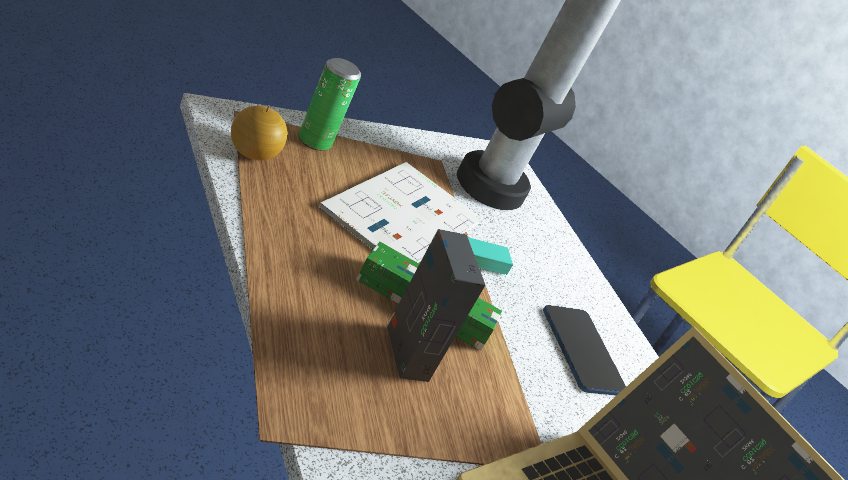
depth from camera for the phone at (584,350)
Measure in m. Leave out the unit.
1.29
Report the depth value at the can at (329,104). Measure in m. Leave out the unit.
1.37
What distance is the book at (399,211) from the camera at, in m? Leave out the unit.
1.37
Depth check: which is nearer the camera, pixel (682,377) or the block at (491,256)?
pixel (682,377)
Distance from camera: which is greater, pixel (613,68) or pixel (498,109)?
pixel (613,68)
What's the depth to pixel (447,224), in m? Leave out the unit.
1.39
